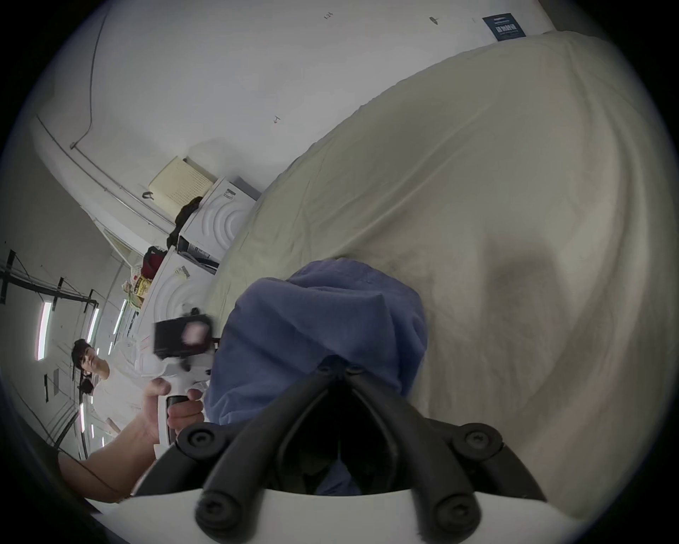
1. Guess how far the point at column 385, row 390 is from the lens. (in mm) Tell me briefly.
Around 72 millimetres.
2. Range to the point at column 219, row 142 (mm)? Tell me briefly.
Roughly 1097 millimetres.
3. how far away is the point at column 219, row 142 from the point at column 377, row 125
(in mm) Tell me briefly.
Roughly 1359 millimetres.
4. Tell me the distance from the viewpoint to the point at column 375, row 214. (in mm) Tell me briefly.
196 millimetres or so.
